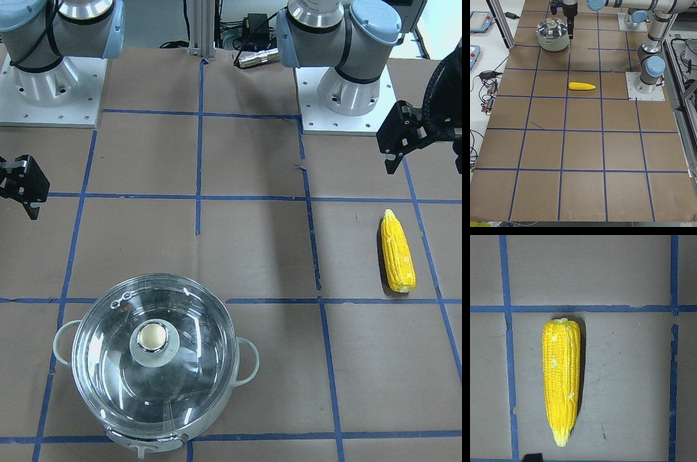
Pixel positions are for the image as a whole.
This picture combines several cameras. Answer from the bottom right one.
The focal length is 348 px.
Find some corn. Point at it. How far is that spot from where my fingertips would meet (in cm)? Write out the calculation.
Where the fingertips would meet: pixel (647, 460), depth ≈ 16.0 cm
Corn: pixel (562, 380), depth ≈ 47.7 cm
Ahead = object depth − fingertip depth = 47.7 − 16.0 = 31.7 cm
Right of the fingertips ≈ -9.1 cm
Down from the fingertips ≈ 0.4 cm
Total distance = √(ahead² + right² + down²) = √(31.7² + (-9.1)² + 0.4²) = 33.0 cm
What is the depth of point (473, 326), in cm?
51.5
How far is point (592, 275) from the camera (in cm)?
49.7
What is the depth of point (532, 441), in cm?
54.2
